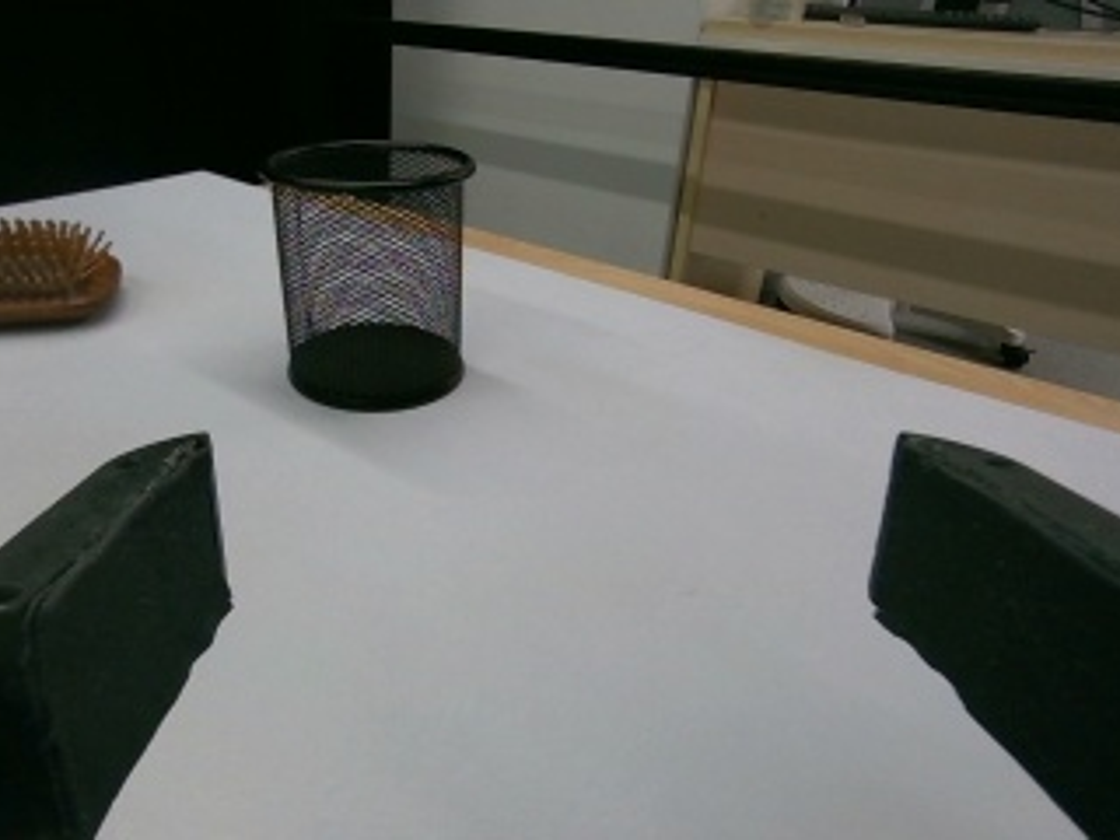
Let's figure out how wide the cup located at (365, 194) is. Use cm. roughly 7.5 cm
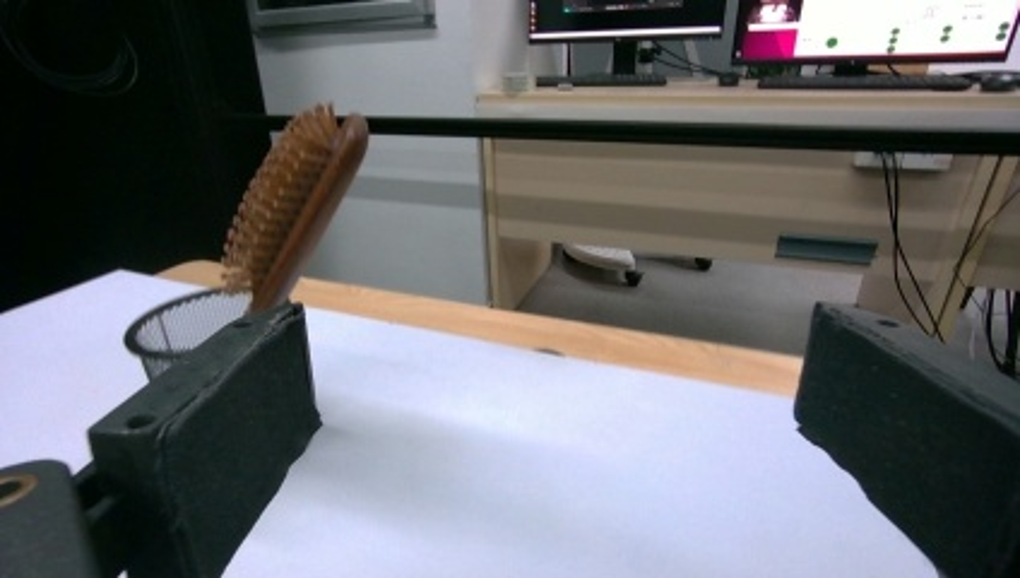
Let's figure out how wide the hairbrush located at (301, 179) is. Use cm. roughly 4.6 cm
